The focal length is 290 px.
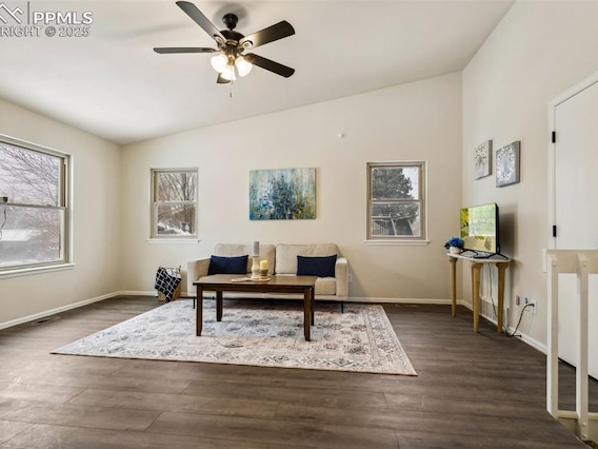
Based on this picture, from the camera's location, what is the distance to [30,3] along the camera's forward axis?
2129mm

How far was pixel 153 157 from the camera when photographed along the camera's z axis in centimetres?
490

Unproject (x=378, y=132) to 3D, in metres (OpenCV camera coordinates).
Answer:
(1.22, -1.42, 4.43)

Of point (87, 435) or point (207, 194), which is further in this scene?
point (207, 194)

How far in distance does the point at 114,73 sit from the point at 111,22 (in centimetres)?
76

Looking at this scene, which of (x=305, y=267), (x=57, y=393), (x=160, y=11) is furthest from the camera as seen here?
(x=305, y=267)

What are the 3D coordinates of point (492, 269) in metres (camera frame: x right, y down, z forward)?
(2.30, 0.53, 3.43)

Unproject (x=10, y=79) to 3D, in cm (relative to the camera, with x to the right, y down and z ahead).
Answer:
(-288, -144, 284)

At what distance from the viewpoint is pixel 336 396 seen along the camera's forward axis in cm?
188

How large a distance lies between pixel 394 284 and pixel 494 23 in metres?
3.46

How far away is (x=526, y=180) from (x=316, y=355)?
2.67 metres

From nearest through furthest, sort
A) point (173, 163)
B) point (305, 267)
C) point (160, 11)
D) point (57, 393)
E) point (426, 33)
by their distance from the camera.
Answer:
point (57, 393) < point (160, 11) < point (426, 33) < point (305, 267) < point (173, 163)

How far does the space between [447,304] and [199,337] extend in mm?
3460

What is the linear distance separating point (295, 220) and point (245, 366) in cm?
259

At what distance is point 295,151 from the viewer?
181 inches

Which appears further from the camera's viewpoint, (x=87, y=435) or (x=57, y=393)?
(x=57, y=393)

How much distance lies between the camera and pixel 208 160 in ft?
15.7

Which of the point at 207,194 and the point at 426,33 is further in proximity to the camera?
the point at 207,194

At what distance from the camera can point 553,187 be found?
8.21 ft

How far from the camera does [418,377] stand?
2.14 meters

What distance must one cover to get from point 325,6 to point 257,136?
237 centimetres

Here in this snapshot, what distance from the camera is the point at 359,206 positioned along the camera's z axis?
14.6 feet

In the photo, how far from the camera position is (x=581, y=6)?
218cm
